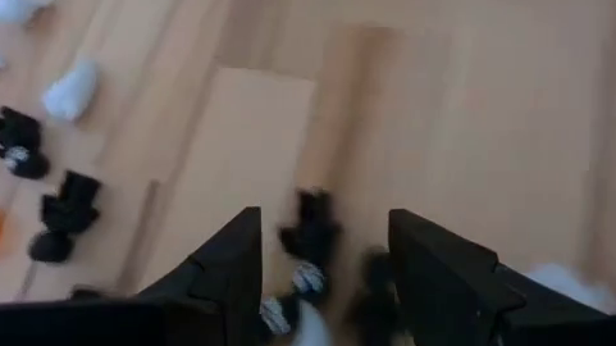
If the camera were level and pointing due north, would the Halloween decoration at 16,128 be toward the east or west?
[1] west
[2] east
=> [1]
Calling sorted(objects, key=lambda o: o.y) on pixel coordinates with y pointing down, which is first, the small white figurine at 16,7 or the tiny white figurine at 67,96?
[1] the tiny white figurine
[2] the small white figurine
=> [2]
